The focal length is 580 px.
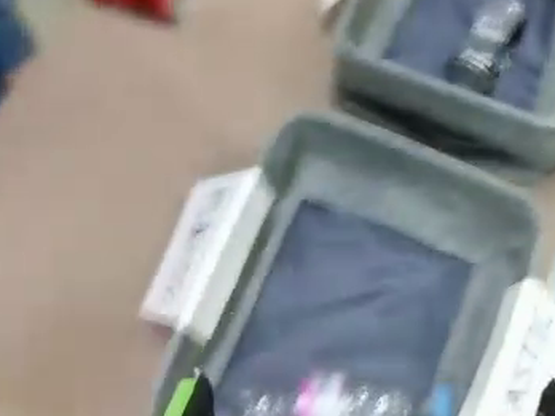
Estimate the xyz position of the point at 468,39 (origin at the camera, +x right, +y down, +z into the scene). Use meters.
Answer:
(0.200, -0.184, 0.580)

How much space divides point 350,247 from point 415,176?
8.5cm

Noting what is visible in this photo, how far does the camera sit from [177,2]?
0.604 meters

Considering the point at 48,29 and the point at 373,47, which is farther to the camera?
the point at 48,29

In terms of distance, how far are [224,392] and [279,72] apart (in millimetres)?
319

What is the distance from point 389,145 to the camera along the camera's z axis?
1.428 ft

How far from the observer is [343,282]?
48.4 cm

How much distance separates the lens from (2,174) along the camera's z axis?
1.852 feet

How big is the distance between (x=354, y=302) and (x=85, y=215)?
267mm

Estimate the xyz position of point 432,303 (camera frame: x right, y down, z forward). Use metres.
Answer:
(0.131, 0.080, 0.470)

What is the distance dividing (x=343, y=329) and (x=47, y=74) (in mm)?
428

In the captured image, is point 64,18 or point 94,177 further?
point 64,18

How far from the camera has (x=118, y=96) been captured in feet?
1.927

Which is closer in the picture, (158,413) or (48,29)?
(158,413)

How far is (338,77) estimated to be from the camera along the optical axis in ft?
1.620

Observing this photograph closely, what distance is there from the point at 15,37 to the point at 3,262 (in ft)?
0.821

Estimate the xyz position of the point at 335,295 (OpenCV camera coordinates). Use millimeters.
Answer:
(48, 73, 479)

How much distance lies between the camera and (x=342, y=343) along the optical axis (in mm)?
464

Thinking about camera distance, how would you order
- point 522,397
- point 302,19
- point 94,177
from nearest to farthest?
point 522,397
point 94,177
point 302,19

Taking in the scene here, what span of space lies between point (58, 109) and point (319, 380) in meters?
0.396

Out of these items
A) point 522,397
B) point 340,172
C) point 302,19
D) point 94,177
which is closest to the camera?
point 522,397

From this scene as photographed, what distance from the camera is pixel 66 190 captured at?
1.803 ft

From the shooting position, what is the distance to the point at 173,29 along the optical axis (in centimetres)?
61.6
